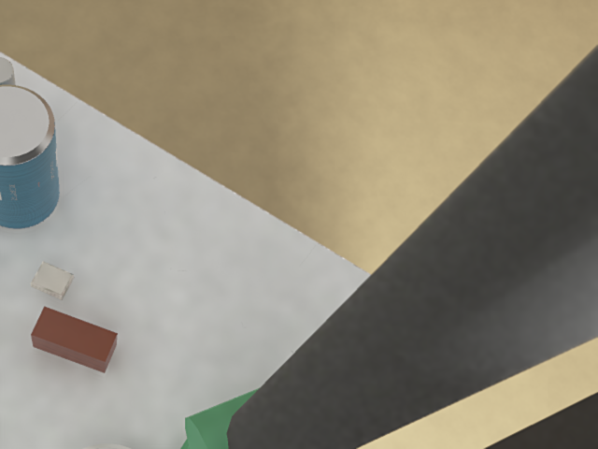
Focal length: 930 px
est. distance the block at [74, 340] to the spot at [486, 248] = 0.54 m
camera depth of the block at [74, 340] = 0.70 m
Euclidean the spot at [573, 231]–the spot at [174, 69] = 1.74 m
